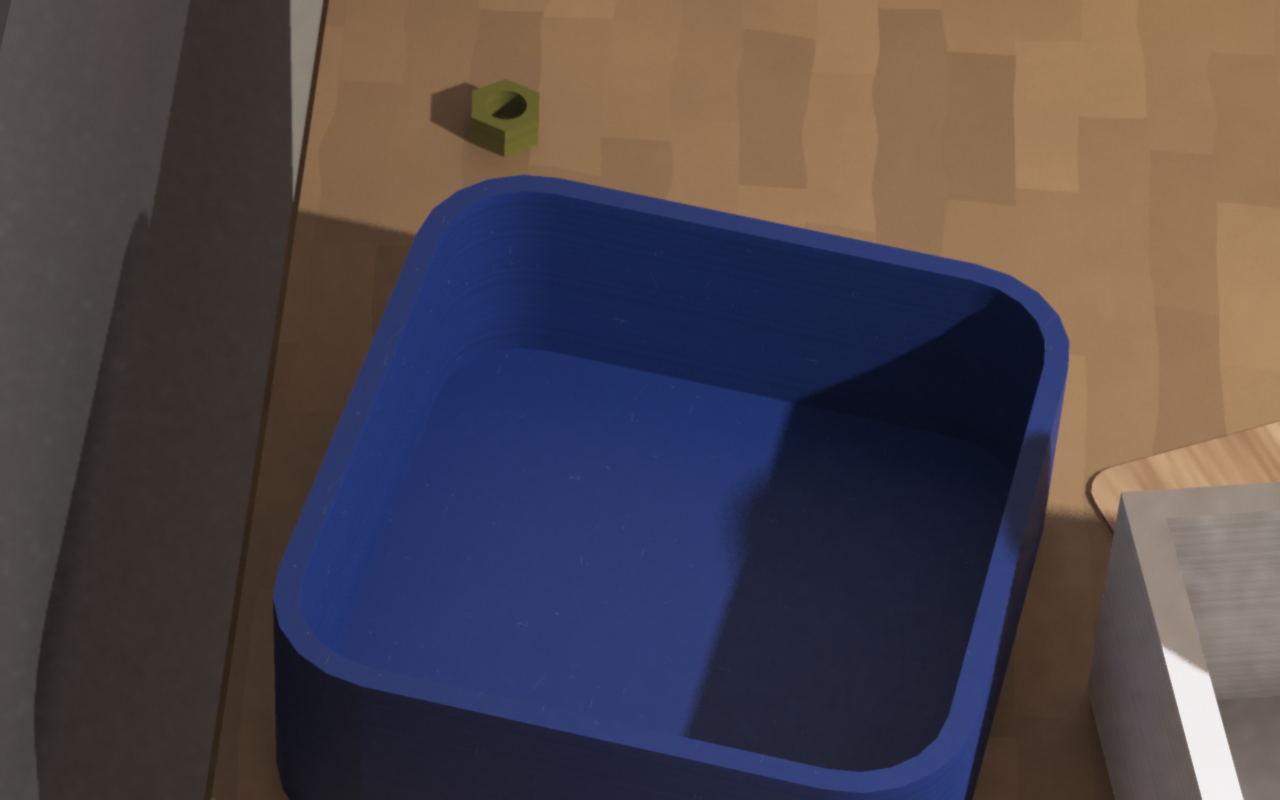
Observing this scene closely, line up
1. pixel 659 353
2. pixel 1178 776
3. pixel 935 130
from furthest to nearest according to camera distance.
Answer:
1. pixel 935 130
2. pixel 659 353
3. pixel 1178 776

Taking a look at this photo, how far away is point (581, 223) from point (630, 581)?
97mm

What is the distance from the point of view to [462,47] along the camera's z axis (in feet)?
4.54

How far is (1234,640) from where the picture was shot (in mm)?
1200

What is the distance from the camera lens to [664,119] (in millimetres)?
1366

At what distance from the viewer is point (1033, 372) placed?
4.060ft

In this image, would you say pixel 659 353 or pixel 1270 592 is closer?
pixel 1270 592

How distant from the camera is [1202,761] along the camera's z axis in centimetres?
110.9

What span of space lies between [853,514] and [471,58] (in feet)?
0.68

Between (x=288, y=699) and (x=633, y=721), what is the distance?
97mm

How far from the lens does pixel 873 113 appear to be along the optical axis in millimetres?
1372

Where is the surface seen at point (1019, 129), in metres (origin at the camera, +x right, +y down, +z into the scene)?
(0.110, -0.078, 1.370)

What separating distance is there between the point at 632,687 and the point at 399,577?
71 mm

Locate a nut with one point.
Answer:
[506,105]

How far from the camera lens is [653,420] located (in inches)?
50.36

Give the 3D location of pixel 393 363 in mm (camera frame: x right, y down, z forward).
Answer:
(-63, -9, 1213)

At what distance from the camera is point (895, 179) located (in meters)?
1.35
